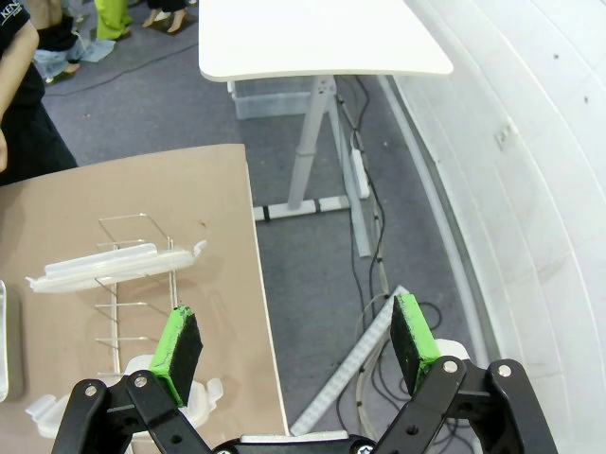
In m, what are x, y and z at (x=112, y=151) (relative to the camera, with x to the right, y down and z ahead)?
(-0.961, -0.416, 1.523)

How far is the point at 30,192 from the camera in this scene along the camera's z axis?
47.4 centimetres

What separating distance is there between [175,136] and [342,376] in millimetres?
1348

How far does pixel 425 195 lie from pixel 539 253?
69.3cm

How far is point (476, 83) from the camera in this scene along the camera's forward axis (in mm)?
1199

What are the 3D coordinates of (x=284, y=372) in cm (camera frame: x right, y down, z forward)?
(-7.2, 53.0, 125.7)

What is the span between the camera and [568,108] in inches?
31.05

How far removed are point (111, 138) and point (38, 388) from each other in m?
1.52

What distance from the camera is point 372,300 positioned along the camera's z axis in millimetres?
1400

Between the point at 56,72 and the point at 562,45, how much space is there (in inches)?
101.14

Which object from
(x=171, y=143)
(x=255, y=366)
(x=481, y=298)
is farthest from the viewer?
(x=171, y=143)

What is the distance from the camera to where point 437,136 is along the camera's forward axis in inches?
61.85

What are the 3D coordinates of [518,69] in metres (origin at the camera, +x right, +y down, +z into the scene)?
(0.761, -0.584, 0.953)

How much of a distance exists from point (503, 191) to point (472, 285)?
47.2 cm

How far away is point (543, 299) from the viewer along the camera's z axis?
3.331 feet

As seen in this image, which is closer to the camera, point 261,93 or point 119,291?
point 119,291

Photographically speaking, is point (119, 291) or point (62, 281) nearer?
point (62, 281)

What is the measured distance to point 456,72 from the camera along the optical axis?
1.30 meters

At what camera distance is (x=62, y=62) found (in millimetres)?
1635

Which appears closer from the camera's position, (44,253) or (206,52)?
(44,253)

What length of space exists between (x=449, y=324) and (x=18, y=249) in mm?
1516

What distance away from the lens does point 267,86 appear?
176.6cm

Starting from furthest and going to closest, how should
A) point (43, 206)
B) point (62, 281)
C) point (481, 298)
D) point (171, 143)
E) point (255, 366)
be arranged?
1. point (171, 143)
2. point (481, 298)
3. point (43, 206)
4. point (255, 366)
5. point (62, 281)
